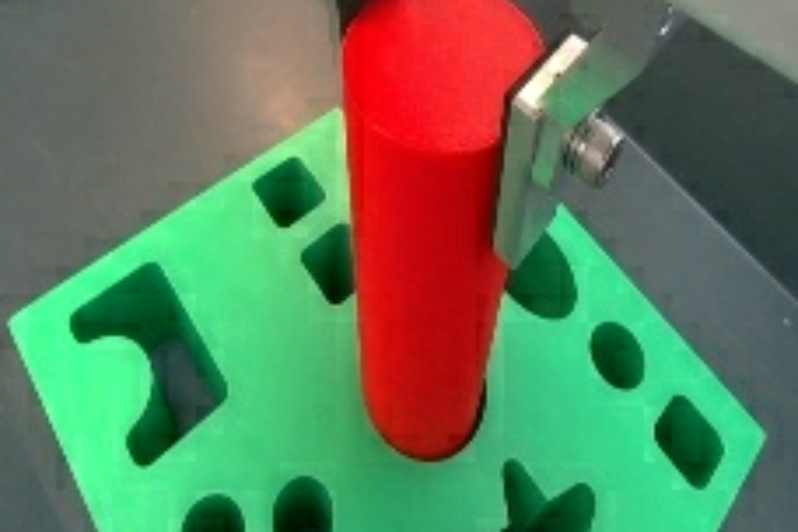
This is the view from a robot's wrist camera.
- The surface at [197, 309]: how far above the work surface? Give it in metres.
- Roughly 0.049 metres.
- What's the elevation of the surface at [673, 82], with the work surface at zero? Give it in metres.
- Roughly 0.041 metres.
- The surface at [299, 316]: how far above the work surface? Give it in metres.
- Roughly 0.049 metres.
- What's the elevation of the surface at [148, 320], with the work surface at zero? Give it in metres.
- Roughly 0.021 metres.
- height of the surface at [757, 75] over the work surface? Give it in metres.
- Roughly 0.071 metres.
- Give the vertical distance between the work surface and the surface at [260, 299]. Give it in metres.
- Roughly 0.049 metres.
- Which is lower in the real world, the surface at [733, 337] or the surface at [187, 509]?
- The surface at [733, 337].
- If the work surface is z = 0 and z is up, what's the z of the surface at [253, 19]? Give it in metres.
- Roughly 0.000 metres.
